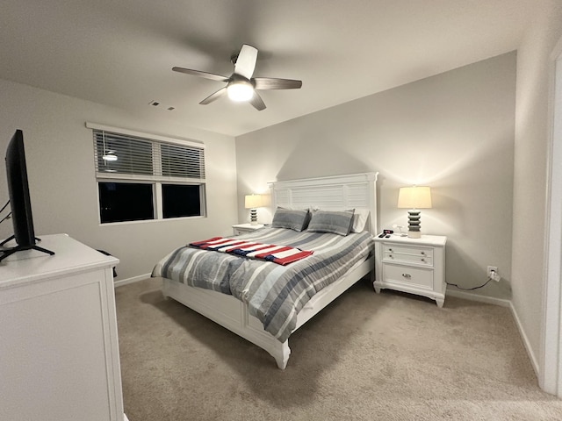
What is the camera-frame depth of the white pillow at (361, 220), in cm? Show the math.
Edges: (362, 208), (358, 233)
True span across the view ≈ 33.1 cm
Apparent span = sqrt((362 - 358)^2 + (233 - 208)^2) = 25 px
Focal length ≈ 230 px
Distance = focal length * true span / apparent span = 230 * 33.1 / 25 = 304.5 cm
